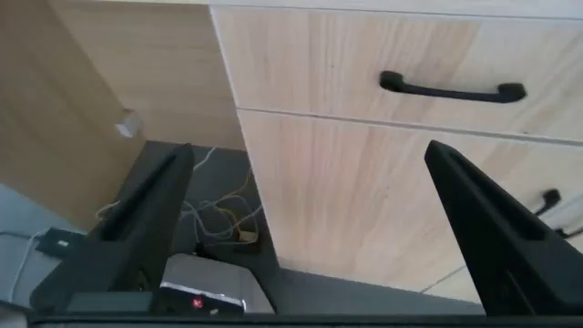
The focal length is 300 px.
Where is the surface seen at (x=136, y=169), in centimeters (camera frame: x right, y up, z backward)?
(-64.6, -1.9, -126.2)

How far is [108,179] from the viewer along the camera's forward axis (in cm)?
121.5

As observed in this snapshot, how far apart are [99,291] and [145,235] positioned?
19 millimetres

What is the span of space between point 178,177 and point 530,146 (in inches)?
17.37

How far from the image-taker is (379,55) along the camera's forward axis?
0.28 metres

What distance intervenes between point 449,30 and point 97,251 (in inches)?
11.32

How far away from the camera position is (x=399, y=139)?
0.40 m

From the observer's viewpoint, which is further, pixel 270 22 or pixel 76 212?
pixel 76 212

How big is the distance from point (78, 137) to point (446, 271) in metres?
1.25

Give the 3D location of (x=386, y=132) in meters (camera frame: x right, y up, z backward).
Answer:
(0.127, 0.041, -0.388)

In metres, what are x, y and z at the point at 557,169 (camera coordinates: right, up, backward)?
(0.379, -0.007, -0.418)

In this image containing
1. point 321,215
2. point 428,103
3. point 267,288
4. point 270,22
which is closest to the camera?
point 270,22

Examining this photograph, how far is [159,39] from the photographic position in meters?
0.84

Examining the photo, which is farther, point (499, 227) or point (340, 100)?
point (340, 100)

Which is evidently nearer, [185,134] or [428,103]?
[428,103]

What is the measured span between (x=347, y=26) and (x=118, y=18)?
78.9 cm

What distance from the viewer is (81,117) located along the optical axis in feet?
3.45

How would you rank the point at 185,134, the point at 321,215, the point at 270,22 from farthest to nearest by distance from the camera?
1. the point at 185,134
2. the point at 321,215
3. the point at 270,22

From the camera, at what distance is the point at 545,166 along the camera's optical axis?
413mm

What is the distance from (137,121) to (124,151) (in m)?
0.16

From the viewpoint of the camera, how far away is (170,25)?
797mm

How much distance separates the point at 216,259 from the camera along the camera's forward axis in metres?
1.09

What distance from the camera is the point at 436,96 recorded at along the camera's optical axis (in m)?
0.30
